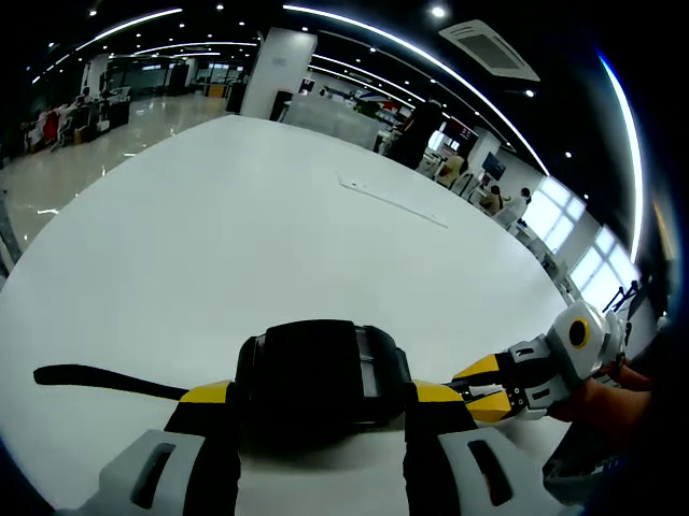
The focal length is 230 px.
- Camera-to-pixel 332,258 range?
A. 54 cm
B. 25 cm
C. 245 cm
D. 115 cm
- B
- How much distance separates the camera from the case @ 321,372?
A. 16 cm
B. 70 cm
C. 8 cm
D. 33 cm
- C
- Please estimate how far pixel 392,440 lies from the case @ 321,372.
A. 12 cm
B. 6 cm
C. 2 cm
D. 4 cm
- A
